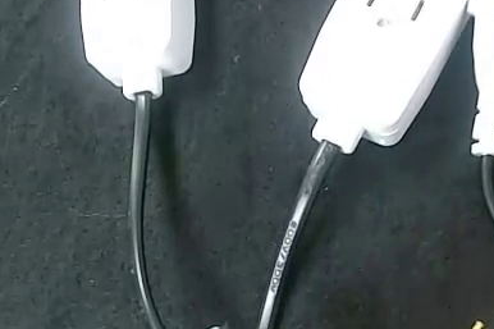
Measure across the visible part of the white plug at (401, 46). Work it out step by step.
Real size ≈ 3.1 cm
Endpoints: (330, 11), (442, 67)
Size in the image = √((442 - 330)² + (67 - 11)²) = 125 px
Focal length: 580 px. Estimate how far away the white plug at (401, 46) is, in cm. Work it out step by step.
Distance = focal length · real size / size in the image = 580 · 3.1 / 125 = 14.4 cm
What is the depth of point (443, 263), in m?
0.15
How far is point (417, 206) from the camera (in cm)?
15.1
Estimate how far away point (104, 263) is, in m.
0.17
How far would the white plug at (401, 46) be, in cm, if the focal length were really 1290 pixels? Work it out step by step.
Distance = focal length · real size / size in the image = 1290 · 3.1 / 125 = 32.0 cm
